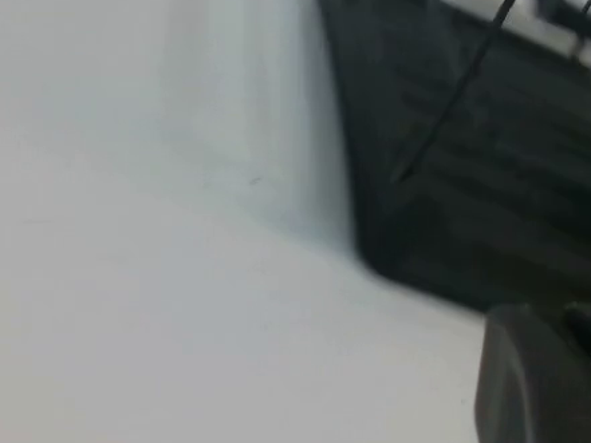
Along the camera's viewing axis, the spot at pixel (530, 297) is 39.1 cm out.
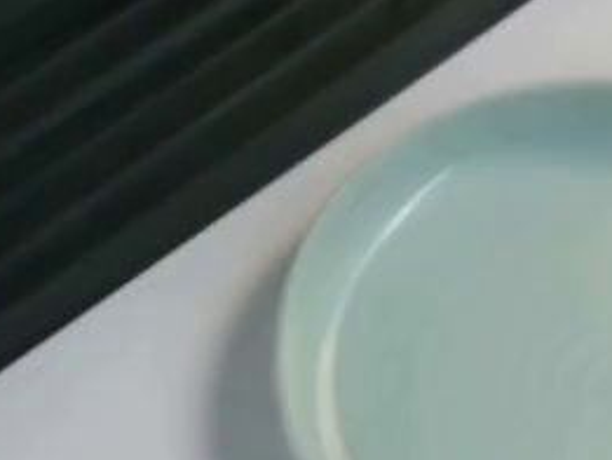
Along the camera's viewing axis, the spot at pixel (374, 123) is 43.8 cm out.
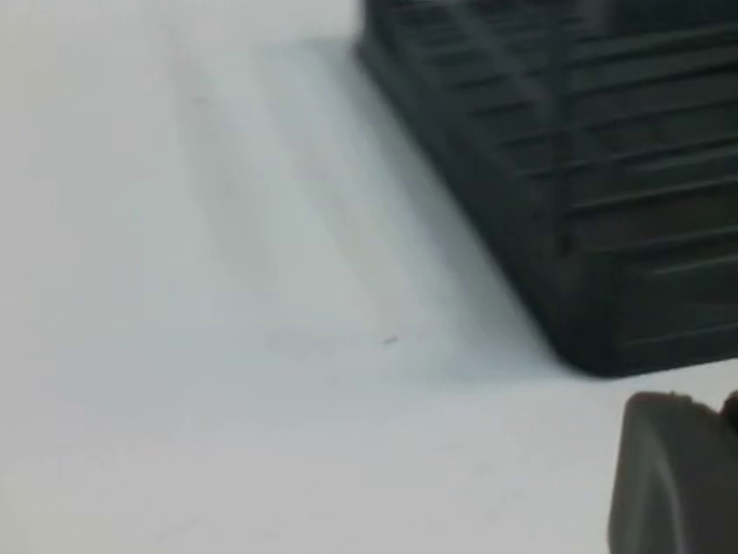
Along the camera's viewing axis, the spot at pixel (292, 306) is 41.2 cm out.
